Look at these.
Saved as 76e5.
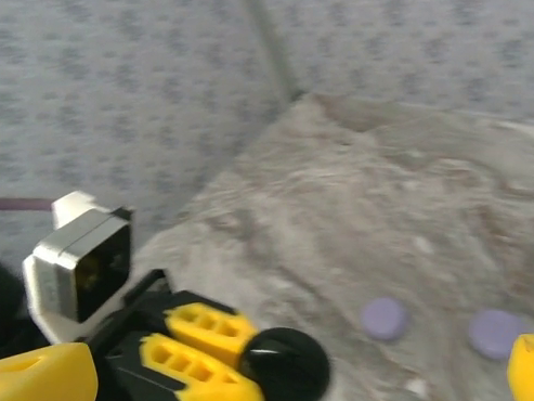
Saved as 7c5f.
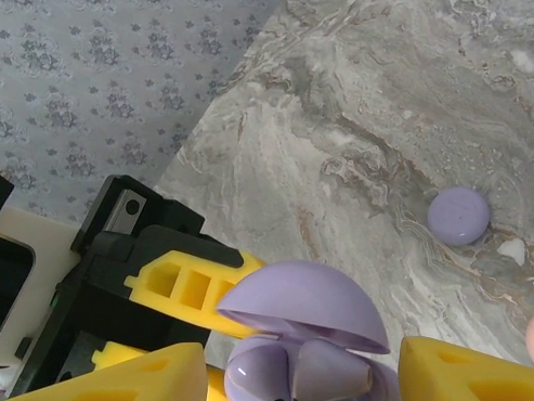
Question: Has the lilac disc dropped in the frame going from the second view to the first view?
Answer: Yes.

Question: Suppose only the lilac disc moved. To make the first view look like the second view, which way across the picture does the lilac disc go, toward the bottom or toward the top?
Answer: Toward the top.

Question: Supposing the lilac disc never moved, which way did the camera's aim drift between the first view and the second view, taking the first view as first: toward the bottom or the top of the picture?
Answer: The bottom.

